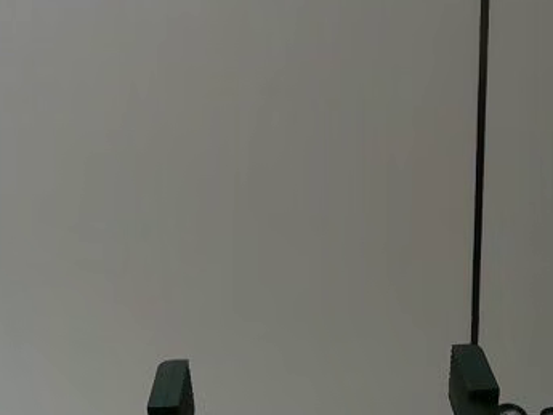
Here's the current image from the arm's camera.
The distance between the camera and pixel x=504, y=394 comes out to 36.1cm.
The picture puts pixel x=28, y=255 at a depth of 42.3cm.
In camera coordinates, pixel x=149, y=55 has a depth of 35.3cm.
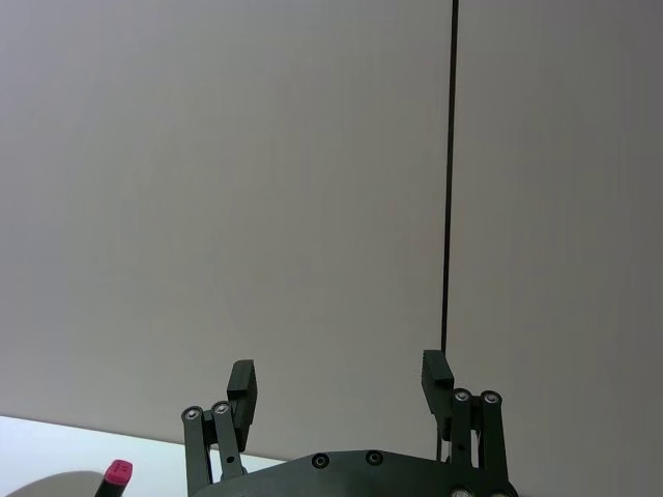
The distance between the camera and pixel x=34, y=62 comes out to 36.8cm.
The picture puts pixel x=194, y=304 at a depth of 40.6cm.
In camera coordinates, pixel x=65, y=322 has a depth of 45.5cm.
